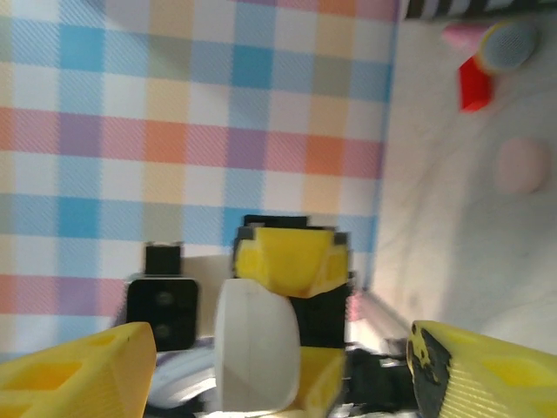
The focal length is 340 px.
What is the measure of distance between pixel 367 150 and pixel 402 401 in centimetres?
51.3

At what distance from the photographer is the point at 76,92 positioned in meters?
0.701

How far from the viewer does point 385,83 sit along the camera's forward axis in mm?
772

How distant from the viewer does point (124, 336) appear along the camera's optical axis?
80 millimetres

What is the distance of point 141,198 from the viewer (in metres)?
0.740

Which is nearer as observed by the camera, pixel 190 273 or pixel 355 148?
pixel 190 273

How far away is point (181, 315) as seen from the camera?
19.2 cm

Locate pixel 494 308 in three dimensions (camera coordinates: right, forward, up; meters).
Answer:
(0.263, 0.404, -0.118)

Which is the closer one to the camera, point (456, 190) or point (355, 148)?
point (456, 190)

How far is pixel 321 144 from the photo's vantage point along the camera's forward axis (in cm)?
77.0

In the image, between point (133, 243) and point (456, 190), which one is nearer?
point (456, 190)

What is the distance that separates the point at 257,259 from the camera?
142mm

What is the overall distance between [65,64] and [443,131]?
0.730 m

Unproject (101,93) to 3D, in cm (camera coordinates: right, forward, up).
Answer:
(-36.0, 70.7, 24.3)

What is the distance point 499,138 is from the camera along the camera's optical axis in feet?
1.360

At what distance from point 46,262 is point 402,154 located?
774 mm

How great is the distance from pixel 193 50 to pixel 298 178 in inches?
13.89
